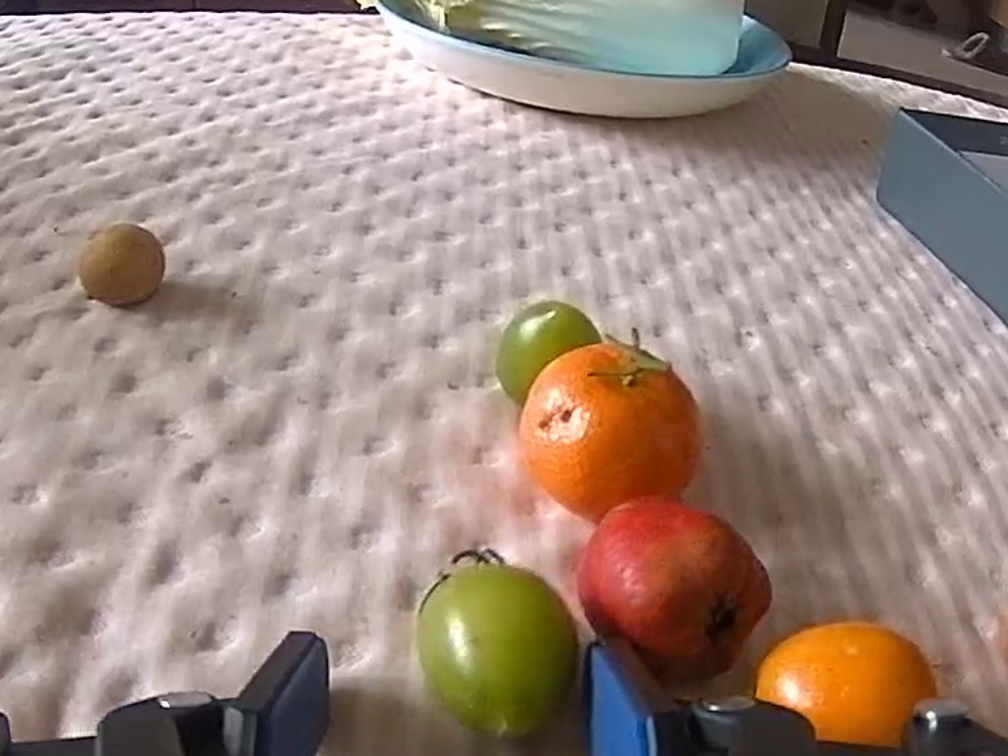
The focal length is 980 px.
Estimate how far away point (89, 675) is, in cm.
16.6
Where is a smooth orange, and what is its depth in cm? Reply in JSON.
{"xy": [607, 428], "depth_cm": 19.6}
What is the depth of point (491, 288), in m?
0.285
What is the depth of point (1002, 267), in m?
0.299
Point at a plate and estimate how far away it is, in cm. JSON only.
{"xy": [558, 86], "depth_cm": 38.0}
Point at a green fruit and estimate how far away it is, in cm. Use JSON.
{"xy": [492, 627], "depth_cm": 15.5}
